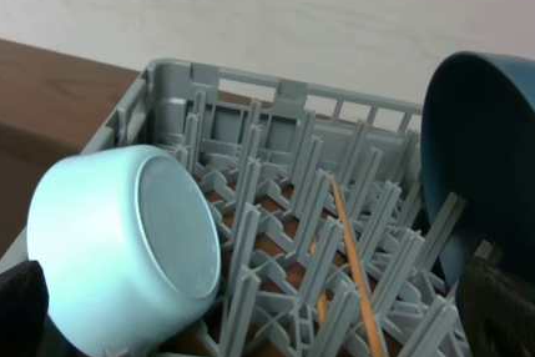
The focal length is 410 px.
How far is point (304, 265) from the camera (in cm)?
33.0
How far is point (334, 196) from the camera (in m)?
0.405
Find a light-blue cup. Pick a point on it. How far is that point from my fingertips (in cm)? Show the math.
Where the fingertips would meet: pixel (251, 294), depth ≈ 9.5 cm
Light-blue cup: pixel (126, 249), depth ≈ 18.0 cm
Ahead = object depth - fingertip depth = 18.0 - 9.5 = 8.5 cm
Right of the fingertips ≈ -5.6 cm
Down from the fingertips ≈ 1.1 cm
Total distance = sqrt(ahead^2 + right^2 + down^2) = sqrt(8.5^2 + (-5.6)^2 + 1.1^2) = 10.2 cm
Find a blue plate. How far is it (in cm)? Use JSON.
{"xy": [516, 172], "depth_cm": 28.2}
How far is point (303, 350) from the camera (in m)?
0.258
